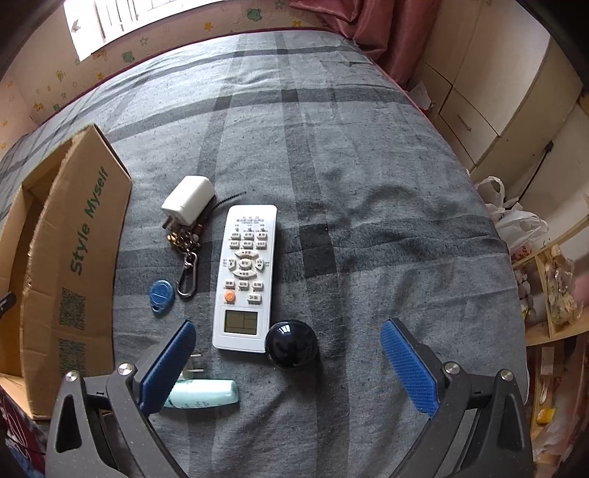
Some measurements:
- Estimate the depth separation of the grey plaid bed cover at <368, 184> relative to the long white remote control at <246, 276>.
- 2 inches more distance.
- From the glossy black ball at <291, 344>, how far is the blue oval key fob at <161, 296>?
- roughly 5 inches
- distance camera the blue oval key fob at <161, 296>
- Its depth is about 7 inches.
- I'm checking: the pale mint tube at <203, 393> further than 10 inches from the camera?
- no
- From where the camera is, is the glossy black ball at <291, 344> the more distant one compared to the white cube charger at <189, 200>?
- no
- What's the depth of the point at <222, 245> in this frame?
- It's roughly 8 inches from the lens.
- Which one is less deep in the scene, the point at <196, 205> or the point at <253, 430>?
- The point at <253, 430> is closest.
- In this picture, how far from the camera is the point at <387, 328>?
- The camera is 4 inches from the point at <387, 328>.
